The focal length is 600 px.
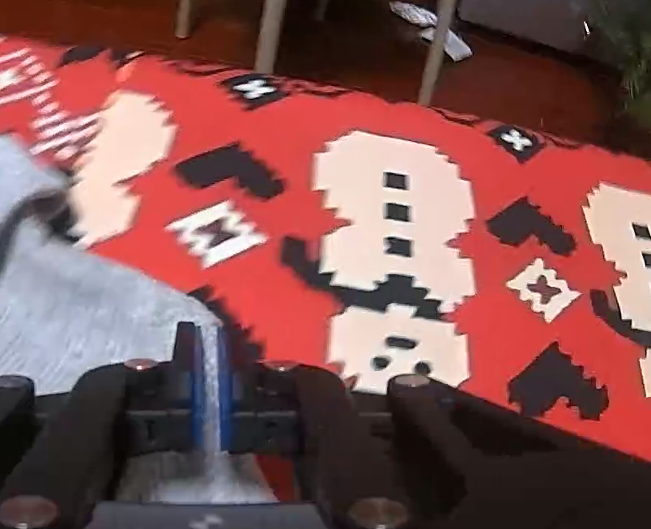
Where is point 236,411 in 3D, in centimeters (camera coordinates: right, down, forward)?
(-1.4, 2.4, 9.5)

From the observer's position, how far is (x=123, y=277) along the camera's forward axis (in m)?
0.173

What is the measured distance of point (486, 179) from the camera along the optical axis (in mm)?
258

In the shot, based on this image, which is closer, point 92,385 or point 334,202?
point 92,385

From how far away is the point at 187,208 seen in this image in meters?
0.214

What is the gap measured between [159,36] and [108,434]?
117.4 cm

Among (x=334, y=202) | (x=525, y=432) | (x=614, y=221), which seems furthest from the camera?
(x=614, y=221)

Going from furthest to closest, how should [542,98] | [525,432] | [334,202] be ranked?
[542,98] > [334,202] > [525,432]

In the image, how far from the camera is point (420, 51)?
1240 mm

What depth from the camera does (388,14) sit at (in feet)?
4.302

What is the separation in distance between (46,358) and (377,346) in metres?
0.103

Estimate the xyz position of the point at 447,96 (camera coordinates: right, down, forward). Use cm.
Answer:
(25.2, -32.5, 116.0)

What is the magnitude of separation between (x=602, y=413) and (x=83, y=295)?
181 mm

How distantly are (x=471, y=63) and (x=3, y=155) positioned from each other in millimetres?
1231

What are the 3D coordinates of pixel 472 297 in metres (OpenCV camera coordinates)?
(0.054, 0.013, 0.217)

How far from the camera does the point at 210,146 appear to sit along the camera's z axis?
237 millimetres

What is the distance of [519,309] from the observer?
0.715 feet

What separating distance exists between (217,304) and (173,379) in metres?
0.092

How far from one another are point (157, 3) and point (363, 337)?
119.7cm

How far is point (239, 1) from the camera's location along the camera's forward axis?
123.8 cm

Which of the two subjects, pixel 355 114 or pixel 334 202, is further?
pixel 355 114

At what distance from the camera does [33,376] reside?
15.4cm

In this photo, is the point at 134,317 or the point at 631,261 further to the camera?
the point at 631,261
